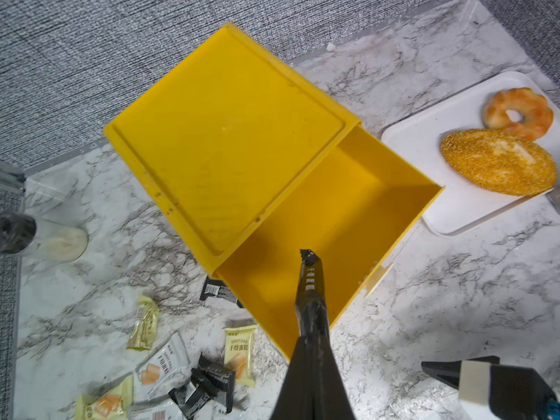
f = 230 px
How far into the scene is the pale yellow packet located at <238, 336>, counting from the camera?

About 0.372 metres

Guess the length of the bright yellow plastic drawer box.

About 0.278 metres

Find the distance between the bright yellow plastic drawer box and the camera.

About 0.214 metres

Hey, how wide's the bright yellow plastic drawer box?

About 0.181 metres

Measure the straight-line distance from the pale yellow packet located at <238, 336> to the bright yellow plastic drawer box located at <262, 168>.

About 0.279 metres

